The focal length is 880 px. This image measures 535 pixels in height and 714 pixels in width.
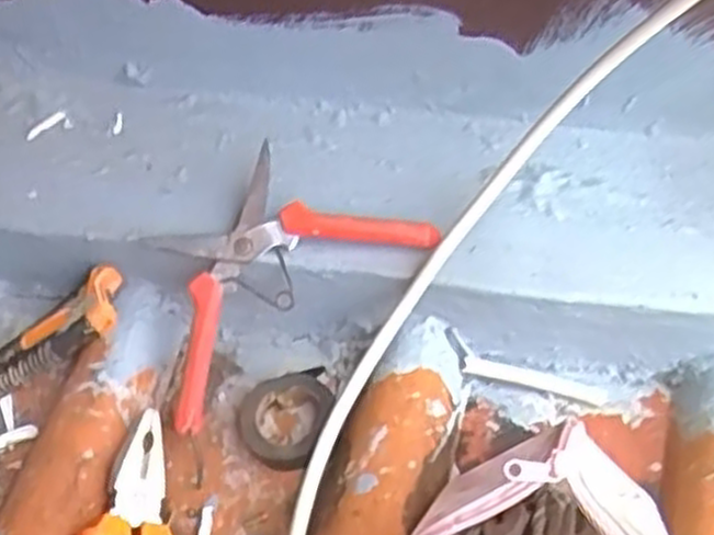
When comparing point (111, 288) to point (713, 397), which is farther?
point (111, 288)

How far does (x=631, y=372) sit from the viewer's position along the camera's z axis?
53.6cm

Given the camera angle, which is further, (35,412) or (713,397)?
(35,412)

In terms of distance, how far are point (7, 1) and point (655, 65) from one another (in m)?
0.417

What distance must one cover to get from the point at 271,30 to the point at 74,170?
16.0cm

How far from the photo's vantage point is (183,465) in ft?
1.740

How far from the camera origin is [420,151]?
0.558 metres

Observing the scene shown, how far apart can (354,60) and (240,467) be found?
261 millimetres

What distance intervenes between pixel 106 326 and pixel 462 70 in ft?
0.889

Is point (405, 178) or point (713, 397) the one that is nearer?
point (713, 397)

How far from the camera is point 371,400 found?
512 mm

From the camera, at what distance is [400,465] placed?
0.482 m

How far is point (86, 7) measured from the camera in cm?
57.4

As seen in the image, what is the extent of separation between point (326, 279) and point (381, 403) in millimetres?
83

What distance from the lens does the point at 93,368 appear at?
530 mm

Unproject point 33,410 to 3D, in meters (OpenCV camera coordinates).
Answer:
(-0.207, 0.092, 0.559)

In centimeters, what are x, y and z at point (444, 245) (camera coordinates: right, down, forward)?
(5.0, -1.3, 50.2)

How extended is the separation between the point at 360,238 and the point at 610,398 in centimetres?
17.8

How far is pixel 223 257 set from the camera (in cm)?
52.4

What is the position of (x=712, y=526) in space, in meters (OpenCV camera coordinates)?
(0.179, 0.131, 0.450)

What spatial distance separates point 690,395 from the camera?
20.27 inches
